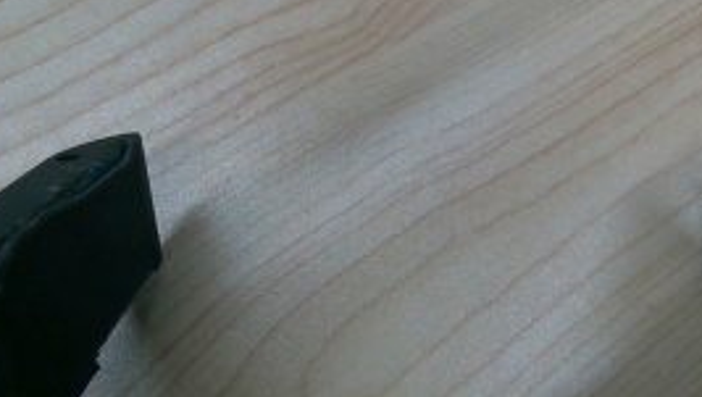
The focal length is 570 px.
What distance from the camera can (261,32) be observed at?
0.146 m

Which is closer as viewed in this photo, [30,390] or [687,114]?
[30,390]

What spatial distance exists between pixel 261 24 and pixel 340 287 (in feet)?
0.229

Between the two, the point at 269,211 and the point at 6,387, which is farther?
the point at 269,211

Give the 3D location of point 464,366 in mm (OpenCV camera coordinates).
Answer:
(25, 37, 124)

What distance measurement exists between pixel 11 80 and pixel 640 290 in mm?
157

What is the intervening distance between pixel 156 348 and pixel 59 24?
0.085m

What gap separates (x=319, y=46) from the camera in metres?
0.145

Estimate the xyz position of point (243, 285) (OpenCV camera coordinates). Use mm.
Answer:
(-24, 19, 130)

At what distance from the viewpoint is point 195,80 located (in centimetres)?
14.3

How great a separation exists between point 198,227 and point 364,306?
4.2cm

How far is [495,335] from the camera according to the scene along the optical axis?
126mm

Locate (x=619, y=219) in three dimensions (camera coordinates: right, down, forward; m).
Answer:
(0.063, 0.005, 0.130)

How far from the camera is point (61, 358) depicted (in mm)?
75

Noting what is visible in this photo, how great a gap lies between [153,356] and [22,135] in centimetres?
6.1

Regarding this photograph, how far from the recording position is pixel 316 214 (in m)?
0.134

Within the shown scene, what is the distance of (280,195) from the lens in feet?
0.443

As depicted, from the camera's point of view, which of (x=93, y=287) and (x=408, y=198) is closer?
(x=93, y=287)

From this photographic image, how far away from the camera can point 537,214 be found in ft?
0.432

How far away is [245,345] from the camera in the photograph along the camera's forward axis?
5.01 inches

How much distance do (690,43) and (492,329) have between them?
0.303 feet
